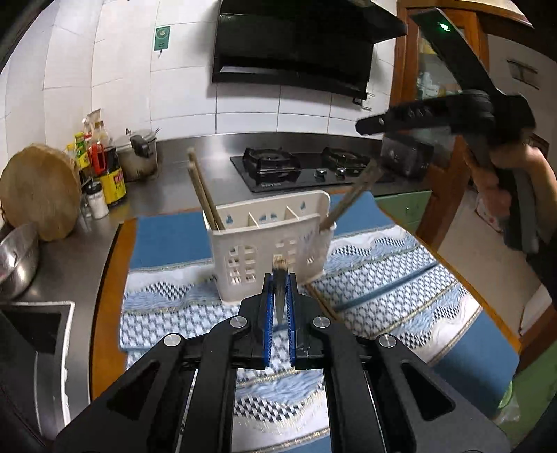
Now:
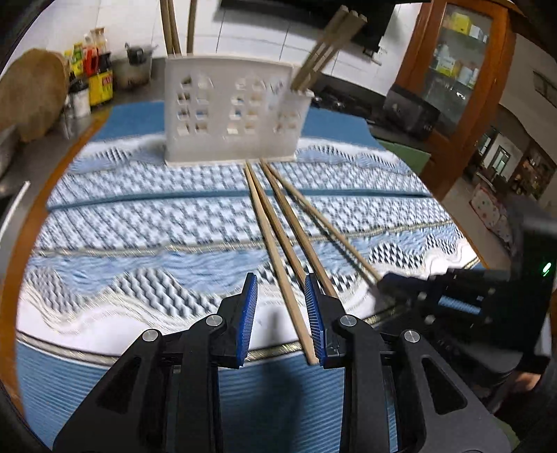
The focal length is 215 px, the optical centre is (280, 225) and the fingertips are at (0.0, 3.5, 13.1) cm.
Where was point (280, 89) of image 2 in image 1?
[311, 235]
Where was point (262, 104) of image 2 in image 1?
[298, 250]
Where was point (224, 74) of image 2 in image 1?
[265, 239]
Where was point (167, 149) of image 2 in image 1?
[219, 289]
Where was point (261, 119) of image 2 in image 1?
[297, 260]
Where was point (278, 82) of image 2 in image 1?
[309, 231]
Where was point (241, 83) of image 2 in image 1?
[280, 242]
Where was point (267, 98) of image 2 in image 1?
[301, 245]
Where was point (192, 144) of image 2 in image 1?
[243, 288]
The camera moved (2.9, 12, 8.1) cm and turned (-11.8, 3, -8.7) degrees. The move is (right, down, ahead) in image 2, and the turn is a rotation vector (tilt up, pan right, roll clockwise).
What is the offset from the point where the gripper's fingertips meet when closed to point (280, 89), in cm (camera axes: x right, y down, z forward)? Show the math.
Same point in image 1: (311, 235)
Lens distortion: too large to triangulate
Estimated depth ≈ 22.2 cm
Right of the camera ≈ 0.0 cm
Down from the camera ≈ -16.4 cm
From the fingertips = (right, down, depth) - fingertips = (0.0, -16.4, 22.2) - (0.0, 3.5, 13.1) = (0.0, -19.9, 9.1) cm
If I closed now, would that point be between the fingertips? no
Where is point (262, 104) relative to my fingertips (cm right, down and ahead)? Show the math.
Same point in image 1: (298, 250)
Lens distortion: too large to triangulate
Estimated depth ≈ 23.0 cm
Right of the camera ≈ -2.2 cm
Down from the camera ≈ -14.7 cm
From the fingertips = (right, down, depth) - fingertips = (-2.2, -14.7, 23.0) - (0.0, 3.5, 13.1) = (-2.2, -18.2, 9.9) cm
If I closed now, would that point be between the fingertips? no
